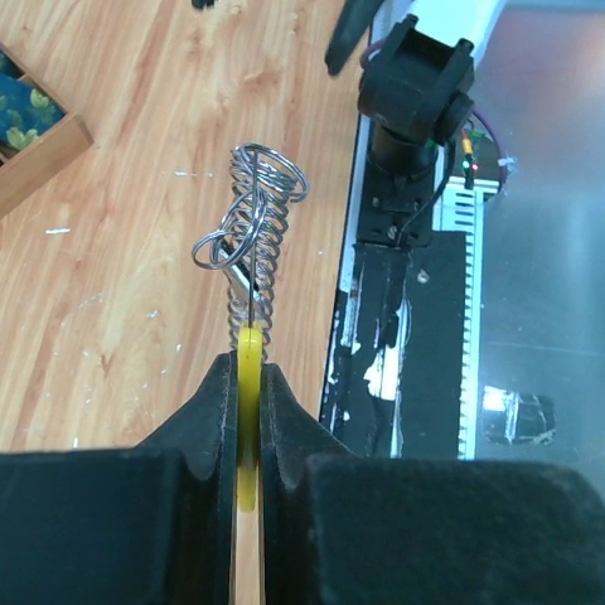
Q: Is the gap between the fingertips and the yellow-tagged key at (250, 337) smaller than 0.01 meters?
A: No.
